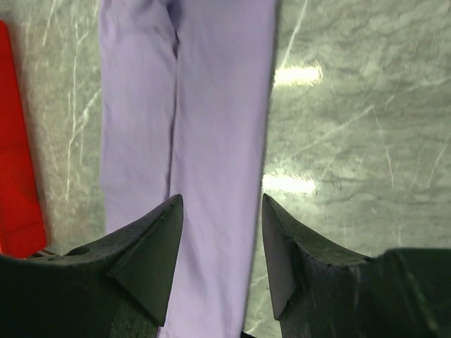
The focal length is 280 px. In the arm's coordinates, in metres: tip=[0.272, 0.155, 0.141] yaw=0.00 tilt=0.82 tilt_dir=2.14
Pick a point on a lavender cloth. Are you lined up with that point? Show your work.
Lavender cloth: at (185, 98)
Going straight down, the gripper lands at: (297, 162)
Offset right in the image ≈ -0.126 m
Offset up in the image ≈ 0.060 m
Image right, in the arm's axes = (cos(yaw), sin(yaw)) = (cos(0.00), sin(0.00)) = (1.000, 0.000)
Image up, in the arm's axes = (-sin(yaw), cos(yaw)) = (0.000, 1.000)
Move = offset right × image right + offset up × image up = -0.126 × (1.000, 0.000) + 0.060 × (0.000, 1.000) = (-0.126, 0.060) m
Target = tip + move = (0.272, 0.155) + (-0.126, 0.060) = (0.146, 0.215) m
Length of the move = √((-0.126)² + 0.060²) = 0.140 m
Lined up (within 0.02 m)? 0.140 ≥ 0.02, so no
